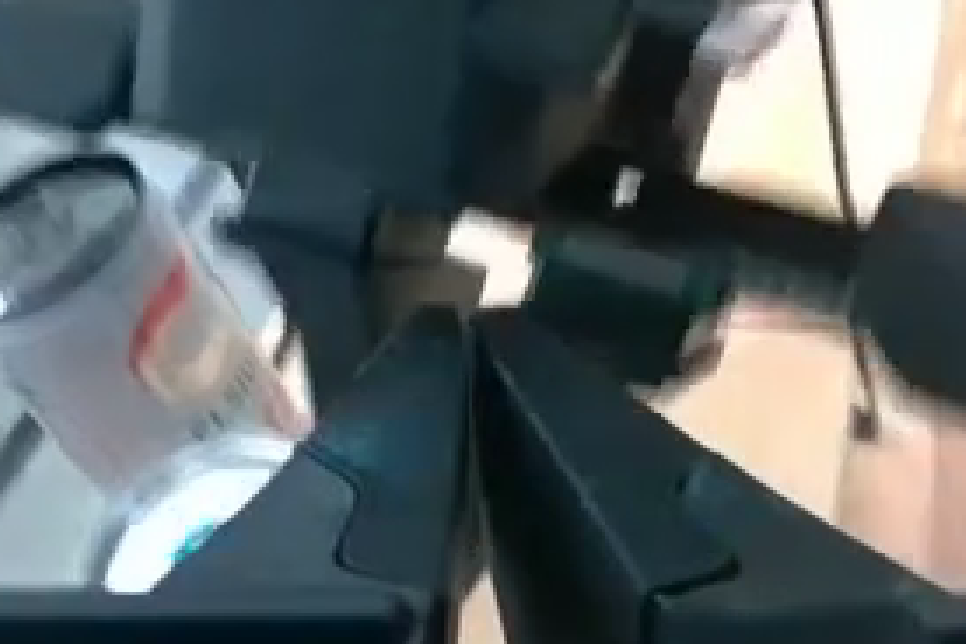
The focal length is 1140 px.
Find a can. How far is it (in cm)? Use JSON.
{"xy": [138, 372], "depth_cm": 26.1}
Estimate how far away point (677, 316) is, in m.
0.158
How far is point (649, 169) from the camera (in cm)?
16.4
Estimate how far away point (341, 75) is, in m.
0.110
